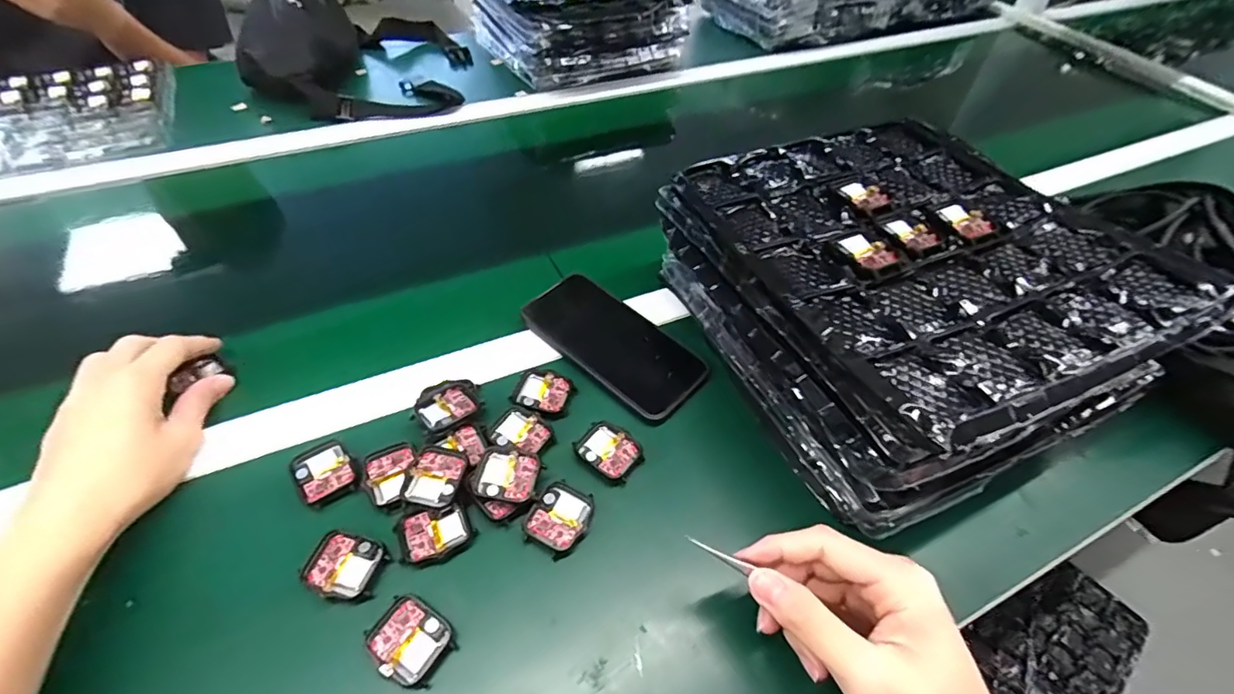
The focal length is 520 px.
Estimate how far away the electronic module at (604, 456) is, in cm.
38.7
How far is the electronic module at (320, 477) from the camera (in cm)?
36.4
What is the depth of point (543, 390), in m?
0.413
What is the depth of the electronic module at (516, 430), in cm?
38.8
